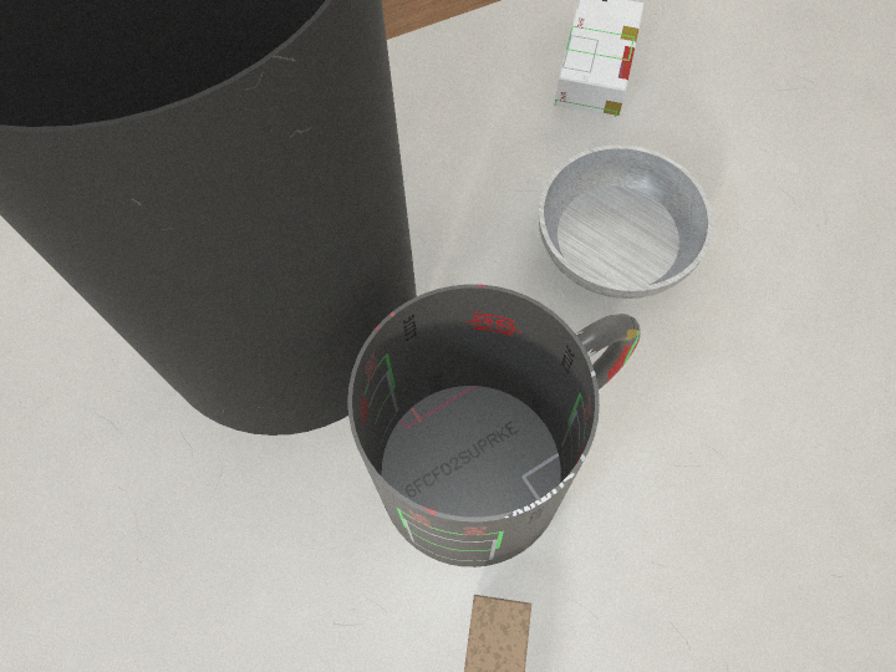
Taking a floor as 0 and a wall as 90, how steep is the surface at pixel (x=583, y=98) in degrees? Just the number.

90

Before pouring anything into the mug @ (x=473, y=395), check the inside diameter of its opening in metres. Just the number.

0.08

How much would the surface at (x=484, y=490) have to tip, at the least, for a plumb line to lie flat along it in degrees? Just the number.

90

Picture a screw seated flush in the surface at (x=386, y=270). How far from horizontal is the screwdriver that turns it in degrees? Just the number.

0

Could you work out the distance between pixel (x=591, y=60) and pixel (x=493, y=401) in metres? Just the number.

0.20

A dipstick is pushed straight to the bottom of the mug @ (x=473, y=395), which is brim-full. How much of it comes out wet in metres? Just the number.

0.10

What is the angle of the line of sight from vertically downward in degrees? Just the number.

24

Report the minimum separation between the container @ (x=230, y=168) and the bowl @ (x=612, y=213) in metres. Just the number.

0.06

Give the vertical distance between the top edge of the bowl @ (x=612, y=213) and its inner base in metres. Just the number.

0.02

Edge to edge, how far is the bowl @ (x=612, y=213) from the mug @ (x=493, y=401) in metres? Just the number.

0.04

